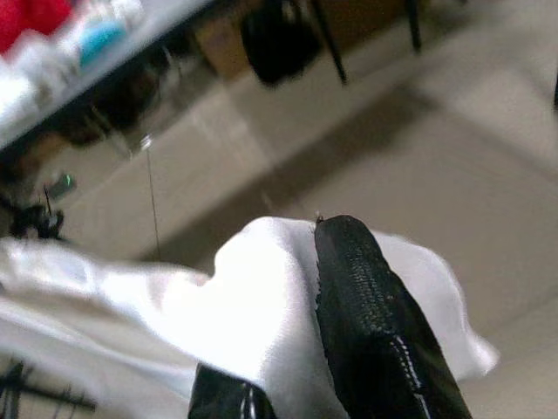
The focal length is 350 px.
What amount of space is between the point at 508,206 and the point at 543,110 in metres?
0.31

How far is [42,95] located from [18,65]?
0.05 m

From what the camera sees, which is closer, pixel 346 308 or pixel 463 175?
pixel 346 308

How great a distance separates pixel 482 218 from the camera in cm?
85.2

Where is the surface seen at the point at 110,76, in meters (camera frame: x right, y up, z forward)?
(-0.244, 0.187, 0.502)

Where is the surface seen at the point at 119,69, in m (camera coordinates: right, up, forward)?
(-0.230, 0.197, 0.500)

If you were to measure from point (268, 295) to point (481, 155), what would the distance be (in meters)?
1.04

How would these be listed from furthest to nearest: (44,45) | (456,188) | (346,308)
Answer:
1. (456,188)
2. (44,45)
3. (346,308)

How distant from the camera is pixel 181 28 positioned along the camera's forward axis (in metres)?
0.49

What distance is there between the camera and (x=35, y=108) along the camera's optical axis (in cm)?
52.0

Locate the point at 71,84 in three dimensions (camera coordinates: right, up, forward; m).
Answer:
(-0.312, 0.183, 0.521)

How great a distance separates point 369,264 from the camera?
0.217 feet

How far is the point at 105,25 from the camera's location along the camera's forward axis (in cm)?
53.9

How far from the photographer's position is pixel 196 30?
1.722ft

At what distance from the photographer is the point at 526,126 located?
3.051ft

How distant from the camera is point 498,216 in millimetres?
841

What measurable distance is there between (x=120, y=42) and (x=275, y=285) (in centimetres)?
58.6

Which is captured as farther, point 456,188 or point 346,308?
point 456,188

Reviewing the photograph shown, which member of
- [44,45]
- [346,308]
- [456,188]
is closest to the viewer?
[346,308]

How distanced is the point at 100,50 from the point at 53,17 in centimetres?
13.7

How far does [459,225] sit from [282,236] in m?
0.90

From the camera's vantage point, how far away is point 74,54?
20.34 inches

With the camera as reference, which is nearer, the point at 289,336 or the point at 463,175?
the point at 289,336
